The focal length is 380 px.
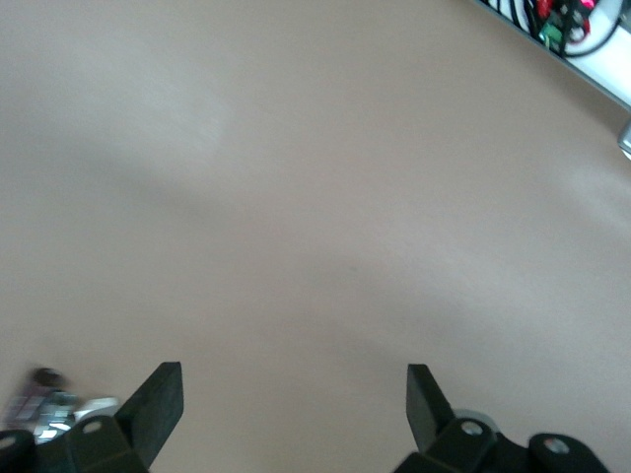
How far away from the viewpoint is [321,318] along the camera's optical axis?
43.1 cm

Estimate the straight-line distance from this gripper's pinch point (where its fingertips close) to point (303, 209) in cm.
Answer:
26.8

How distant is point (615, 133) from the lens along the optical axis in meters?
0.42

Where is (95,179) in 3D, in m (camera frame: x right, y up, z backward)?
(-0.234, 0.064, -0.398)

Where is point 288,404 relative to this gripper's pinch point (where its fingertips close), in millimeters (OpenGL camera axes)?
(-25, -128, -277)

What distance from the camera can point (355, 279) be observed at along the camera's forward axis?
0.43 m

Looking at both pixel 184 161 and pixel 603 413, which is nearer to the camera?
pixel 184 161

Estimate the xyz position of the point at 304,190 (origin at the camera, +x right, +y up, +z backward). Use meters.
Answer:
(-0.016, 0.054, -0.412)

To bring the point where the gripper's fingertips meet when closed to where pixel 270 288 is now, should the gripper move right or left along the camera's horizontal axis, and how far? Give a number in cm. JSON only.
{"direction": "left", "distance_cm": 4.3}

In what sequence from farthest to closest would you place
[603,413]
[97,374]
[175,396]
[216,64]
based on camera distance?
[603,413], [97,374], [216,64], [175,396]

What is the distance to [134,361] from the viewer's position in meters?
0.42

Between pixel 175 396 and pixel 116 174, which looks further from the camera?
pixel 116 174

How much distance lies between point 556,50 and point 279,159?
1.046 feet

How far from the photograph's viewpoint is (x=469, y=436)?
10.2 centimetres

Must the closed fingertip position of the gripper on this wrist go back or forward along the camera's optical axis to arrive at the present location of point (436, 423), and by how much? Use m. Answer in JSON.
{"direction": "back", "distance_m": 0.049}

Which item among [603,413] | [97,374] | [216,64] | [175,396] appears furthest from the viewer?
[603,413]

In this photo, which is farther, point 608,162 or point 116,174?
point 608,162

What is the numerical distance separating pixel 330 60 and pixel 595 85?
0.29 metres

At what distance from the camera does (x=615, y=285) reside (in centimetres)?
44.8

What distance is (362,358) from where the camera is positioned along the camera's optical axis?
0.44 metres

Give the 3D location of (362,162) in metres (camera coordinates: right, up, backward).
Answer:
(0.047, 0.085, -0.412)

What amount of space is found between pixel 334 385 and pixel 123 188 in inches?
12.55

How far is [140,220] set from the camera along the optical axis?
1.330 ft

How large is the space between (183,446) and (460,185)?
43.5cm

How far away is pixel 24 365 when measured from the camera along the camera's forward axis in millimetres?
416

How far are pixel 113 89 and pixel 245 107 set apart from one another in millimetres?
134

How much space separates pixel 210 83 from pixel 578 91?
39.8 cm
